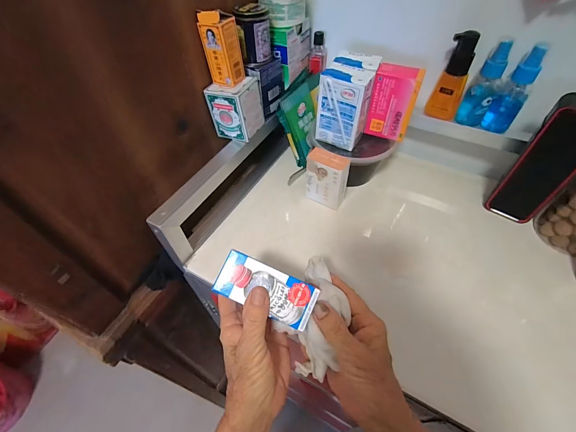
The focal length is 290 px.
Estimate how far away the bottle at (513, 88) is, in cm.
40.0
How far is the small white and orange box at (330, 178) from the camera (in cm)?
44.7
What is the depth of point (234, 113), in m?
0.401
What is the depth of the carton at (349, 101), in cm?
41.9
